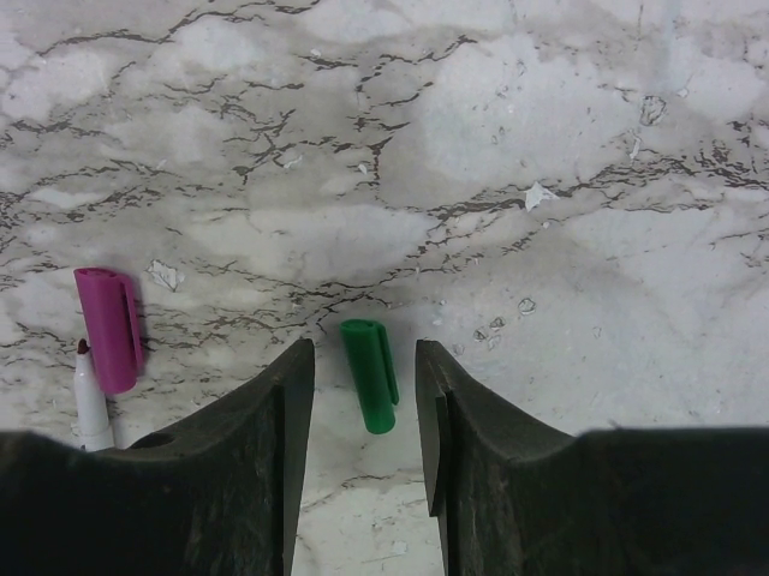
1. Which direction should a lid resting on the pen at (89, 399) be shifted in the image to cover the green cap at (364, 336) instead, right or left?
right
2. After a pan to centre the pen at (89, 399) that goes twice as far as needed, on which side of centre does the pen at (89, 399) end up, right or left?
right
